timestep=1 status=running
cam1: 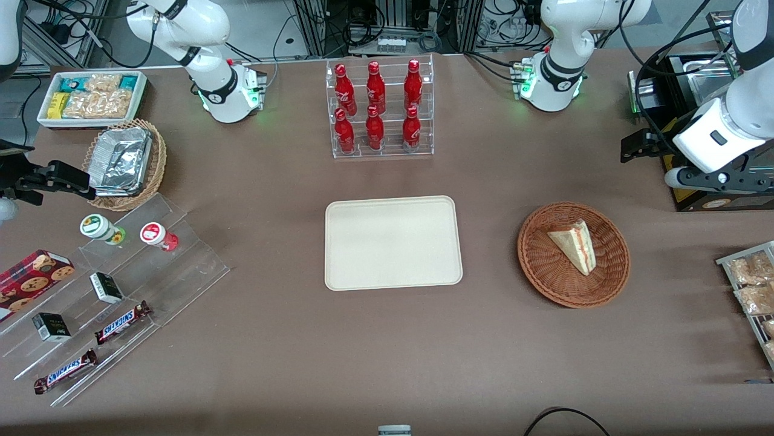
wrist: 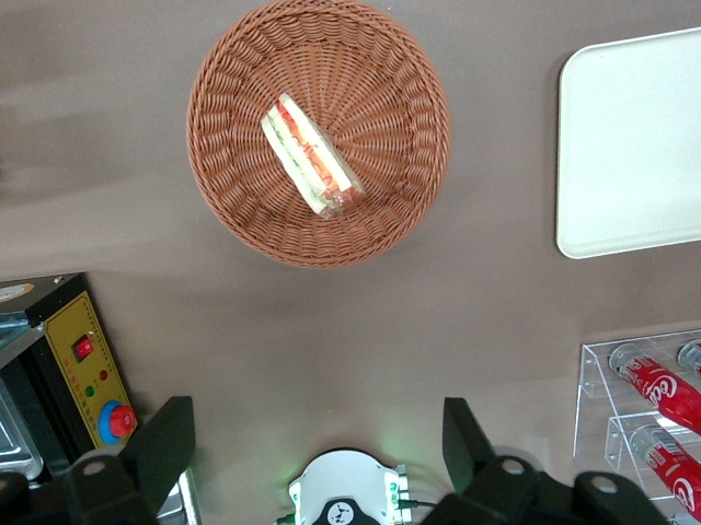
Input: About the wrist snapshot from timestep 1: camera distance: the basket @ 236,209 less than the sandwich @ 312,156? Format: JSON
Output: {"value": false}
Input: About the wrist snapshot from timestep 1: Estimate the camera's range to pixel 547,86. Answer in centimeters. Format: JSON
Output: {"value_cm": 50.8}
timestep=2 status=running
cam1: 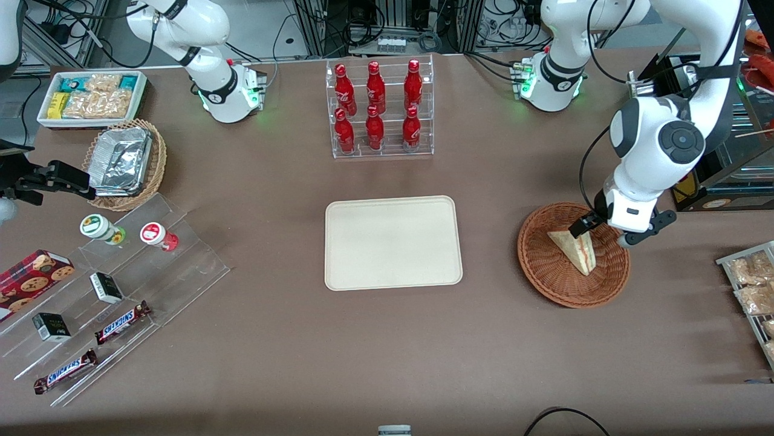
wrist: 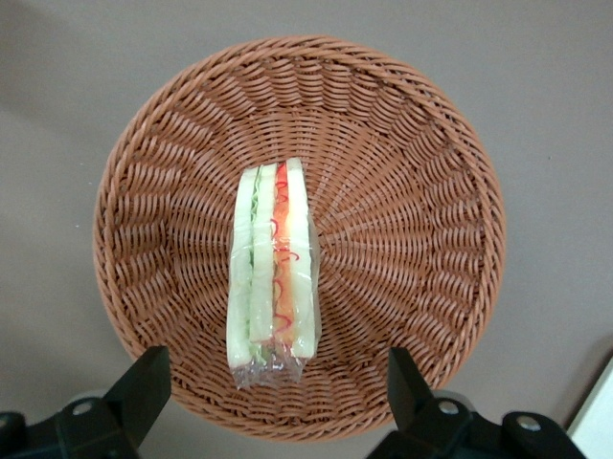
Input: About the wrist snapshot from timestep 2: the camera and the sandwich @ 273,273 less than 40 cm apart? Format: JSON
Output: {"value": true}
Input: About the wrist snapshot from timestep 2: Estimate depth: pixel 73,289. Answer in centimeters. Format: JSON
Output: {"value_cm": 32.0}
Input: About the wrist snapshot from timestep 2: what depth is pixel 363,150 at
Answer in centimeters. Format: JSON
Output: {"value_cm": 29.3}
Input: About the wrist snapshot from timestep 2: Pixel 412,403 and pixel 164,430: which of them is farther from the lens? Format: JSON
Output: {"value": "pixel 164,430"}
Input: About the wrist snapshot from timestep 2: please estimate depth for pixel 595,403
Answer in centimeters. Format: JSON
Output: {"value_cm": 33.0}
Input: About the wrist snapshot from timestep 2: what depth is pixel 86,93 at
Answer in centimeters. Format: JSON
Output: {"value_cm": 30.1}
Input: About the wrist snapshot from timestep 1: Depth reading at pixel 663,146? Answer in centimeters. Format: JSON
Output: {"value_cm": 53.9}
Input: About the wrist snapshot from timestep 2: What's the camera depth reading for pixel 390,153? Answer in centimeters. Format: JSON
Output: {"value_cm": 29.4}
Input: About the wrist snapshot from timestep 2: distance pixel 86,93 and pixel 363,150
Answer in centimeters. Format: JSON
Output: {"value_cm": 23.0}
